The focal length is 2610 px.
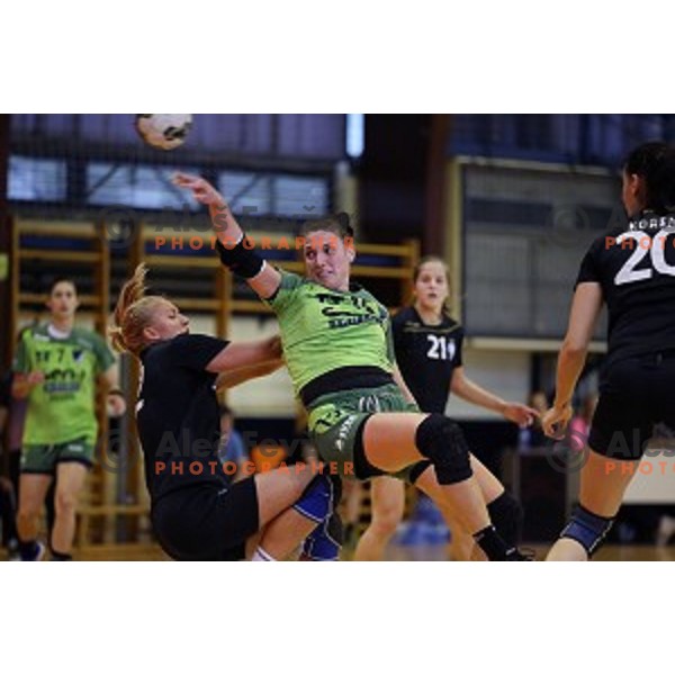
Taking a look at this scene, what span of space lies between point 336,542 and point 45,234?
9.68m

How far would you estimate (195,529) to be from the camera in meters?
8.34

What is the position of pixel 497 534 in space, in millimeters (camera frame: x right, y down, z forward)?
(556, 685, 9073)

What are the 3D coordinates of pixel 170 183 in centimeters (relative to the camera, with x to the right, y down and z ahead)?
(-137, -126, 2150)

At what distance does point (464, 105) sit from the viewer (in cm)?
1268

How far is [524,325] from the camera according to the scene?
73.6 ft

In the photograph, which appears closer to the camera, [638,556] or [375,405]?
[375,405]

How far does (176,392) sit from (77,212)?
40.1ft

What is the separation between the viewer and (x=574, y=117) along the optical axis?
891 inches

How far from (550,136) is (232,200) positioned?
3365 mm

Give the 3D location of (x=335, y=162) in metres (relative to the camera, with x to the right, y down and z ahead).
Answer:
(-0.01, -1.51, 22.57)

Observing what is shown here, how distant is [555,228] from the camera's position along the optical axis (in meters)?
21.6

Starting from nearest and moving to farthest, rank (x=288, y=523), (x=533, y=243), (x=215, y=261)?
(x=288, y=523) → (x=215, y=261) → (x=533, y=243)

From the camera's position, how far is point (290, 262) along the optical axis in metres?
16.0

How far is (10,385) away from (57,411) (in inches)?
79.4

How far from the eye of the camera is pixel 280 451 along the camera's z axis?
16.6m

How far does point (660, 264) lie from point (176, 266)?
1023 cm

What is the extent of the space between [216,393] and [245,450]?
12.4m

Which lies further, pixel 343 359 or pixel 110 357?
pixel 110 357

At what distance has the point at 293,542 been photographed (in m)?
8.66

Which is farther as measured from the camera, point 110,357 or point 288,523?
point 110,357

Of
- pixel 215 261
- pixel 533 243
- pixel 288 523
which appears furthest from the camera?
pixel 533 243

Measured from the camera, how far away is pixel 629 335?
8.55 meters
